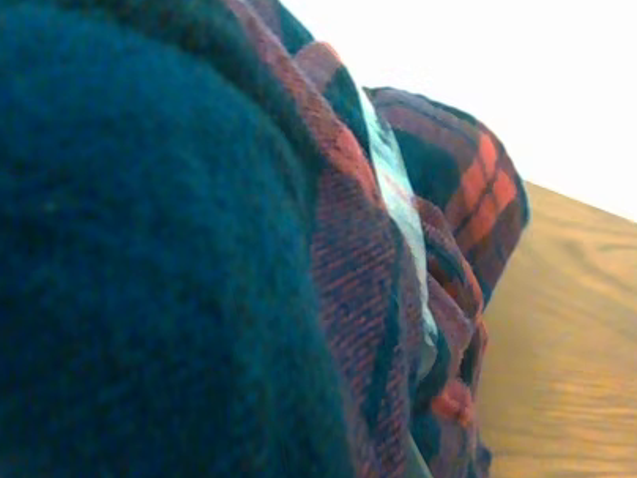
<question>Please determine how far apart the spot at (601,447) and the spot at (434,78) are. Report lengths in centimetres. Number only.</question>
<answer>38.2</answer>
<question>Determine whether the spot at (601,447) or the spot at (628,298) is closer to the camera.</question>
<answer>spot at (601,447)</answer>
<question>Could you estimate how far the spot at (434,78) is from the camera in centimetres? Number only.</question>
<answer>48.6</answer>
